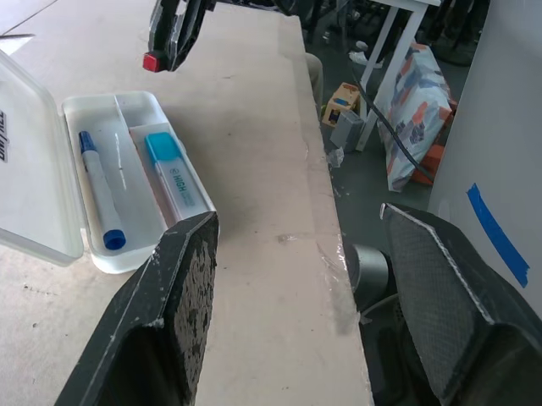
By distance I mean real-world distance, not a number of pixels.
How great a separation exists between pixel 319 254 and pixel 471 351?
0.588 feet

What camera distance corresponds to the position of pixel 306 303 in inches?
8.31

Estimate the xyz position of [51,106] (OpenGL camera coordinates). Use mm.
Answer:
(-181, 81, -272)

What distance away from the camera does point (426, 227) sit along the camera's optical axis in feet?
0.246

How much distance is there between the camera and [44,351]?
167 millimetres

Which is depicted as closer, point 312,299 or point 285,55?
point 312,299

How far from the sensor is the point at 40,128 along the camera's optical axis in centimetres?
23.9

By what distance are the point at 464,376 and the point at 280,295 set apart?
0.154 metres

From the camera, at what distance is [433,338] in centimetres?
7.4

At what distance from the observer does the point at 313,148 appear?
0.331 meters

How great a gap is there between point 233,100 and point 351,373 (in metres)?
0.292

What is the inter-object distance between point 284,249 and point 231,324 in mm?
68

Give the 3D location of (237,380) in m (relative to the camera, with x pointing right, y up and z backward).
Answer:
(-0.018, -0.092, -0.173)

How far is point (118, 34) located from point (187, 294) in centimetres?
48.1

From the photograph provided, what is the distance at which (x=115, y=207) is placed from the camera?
0.764 ft

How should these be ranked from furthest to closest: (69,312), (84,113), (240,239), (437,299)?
(84,113) > (240,239) > (69,312) > (437,299)

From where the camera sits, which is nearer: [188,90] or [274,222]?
[274,222]

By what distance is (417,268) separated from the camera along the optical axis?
0.258 feet

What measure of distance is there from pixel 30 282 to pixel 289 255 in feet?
0.520

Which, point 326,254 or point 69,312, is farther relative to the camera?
point 326,254

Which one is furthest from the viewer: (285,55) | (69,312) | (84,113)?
(285,55)

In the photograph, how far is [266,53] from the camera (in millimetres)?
473

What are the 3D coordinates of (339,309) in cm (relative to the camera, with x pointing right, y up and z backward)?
(4.3, -6.7, -21.2)
